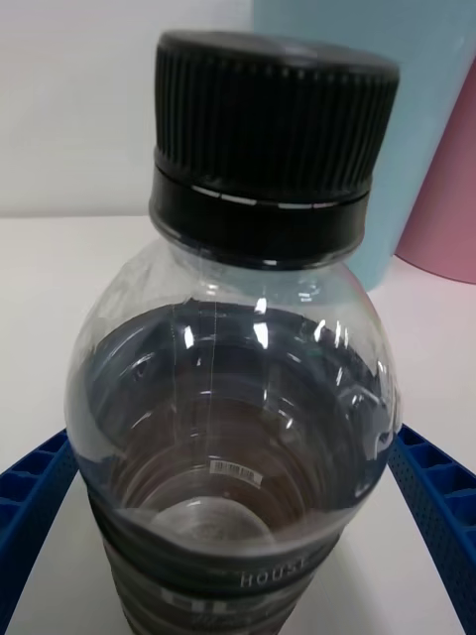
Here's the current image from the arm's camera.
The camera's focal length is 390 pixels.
Estimate how far from the lens the spot at pixel (258, 608) is. Tell me briefly.
Answer: 0.089 metres or so.
Please determine how far apart the spot at pixel (32, 598) and the spot at pixel (147, 165) are. Answer in a sentence.
Answer: They're about 0.352 metres apart.
distance camera the spot at pixel (388, 300)
Tell me briefly.
Answer: Estimated at 0.333 metres.
Estimate, in the real 3D scene, the distance from the spot at pixel (258, 608) to the spot at pixel (426, 84). Answer in a sentence.
Answer: The distance is about 0.272 metres.
Is the spot at pixel (426, 84) more than 0.14 metres from where the picture was taken? Yes or no?
Answer: yes
Find the distance between the spot at pixel (32, 598) and the camera. Answer in a sentence.
Answer: The camera is 0.145 metres from the spot at pixel (32, 598).
